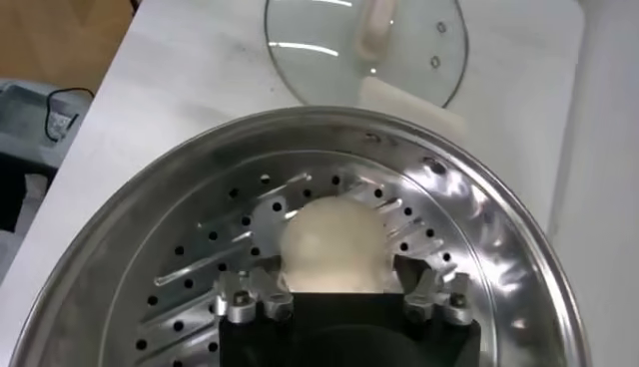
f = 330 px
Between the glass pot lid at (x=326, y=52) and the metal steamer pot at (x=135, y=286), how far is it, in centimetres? 34.7 centimetres
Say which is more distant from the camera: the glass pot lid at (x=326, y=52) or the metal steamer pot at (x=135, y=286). the glass pot lid
